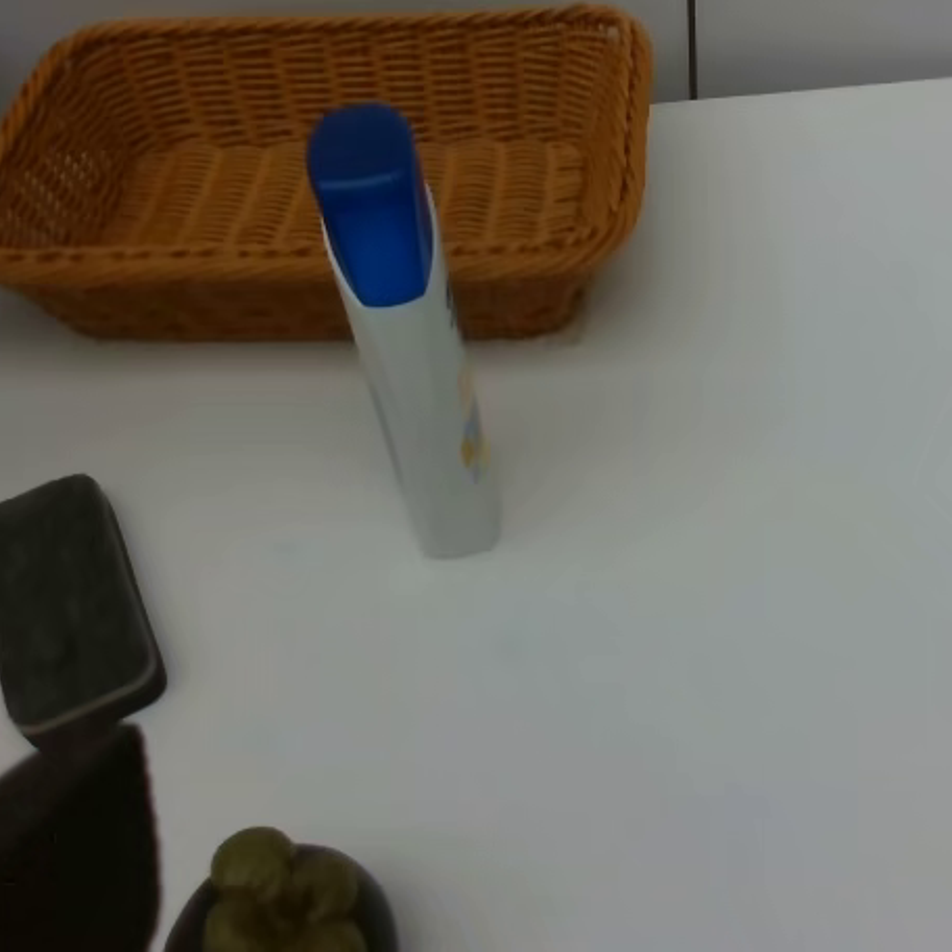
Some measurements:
The eraser at pixel x=63, y=604, left of the hand or right of it?
left

Is the white bottle at pixel x=408, y=328 left or right of the gripper, and by how much in inches? Number only. Count left as positive.
2.0

How much approach distance remains between the fingertips and the white bottle at pixel x=408, y=328 in inches? Number only.
10.5

find the forward offset of the eraser at pixel x=63, y=604 from the fingertips along the approach axis
Answer in inches. Number only.
11.6

